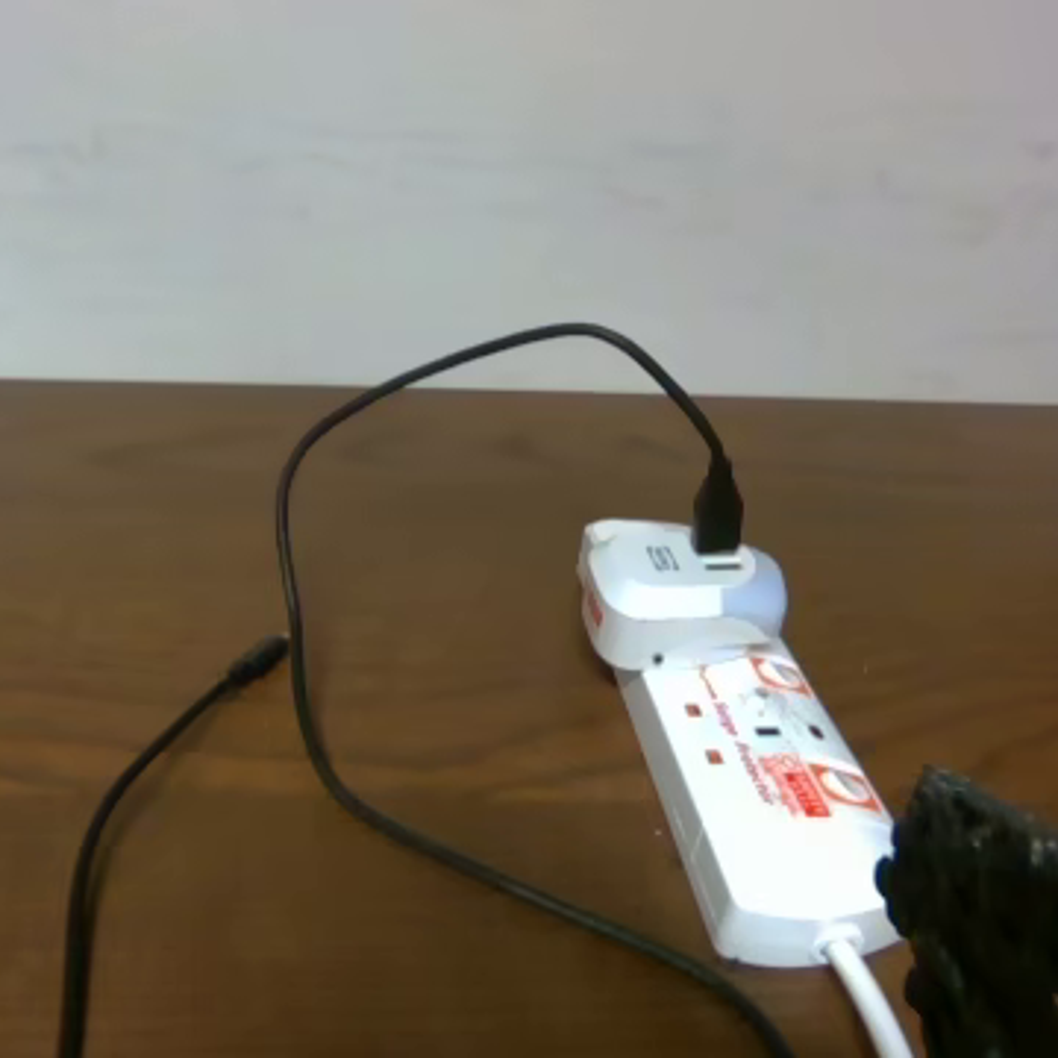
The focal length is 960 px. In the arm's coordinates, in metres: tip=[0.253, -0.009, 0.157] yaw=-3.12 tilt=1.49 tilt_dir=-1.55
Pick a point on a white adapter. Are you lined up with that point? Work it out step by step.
White adapter: at (768, 794)
Spot straight below the gripper: below the image
Gap right in the image: about 0.113 m
Gap up in the image: about 0.149 m
Image right, in the arm's axes = (cos(yaw), sin(yaw)) = (cos(-3.12), sin(-3.12)) = (-1.000, -0.022)
Image up, in the arm's axes = (-sin(yaw), cos(yaw)) = (0.022, -1.000)
Move = gap right * image right + gap up * image up = 0.113 * (-1.000, -0.022) + 0.149 * (0.022, -1.000) = (-0.110, -0.151) m
Goal = tip + move = (0.253, -0.009) + (-0.110, -0.151) = (0.143, -0.160) m
Length of the move = sqrt((-0.110)^2 + (-0.151)^2) = 0.187 m
Lined up (within 0.02 m)? 0.187 >= 0.02, so no
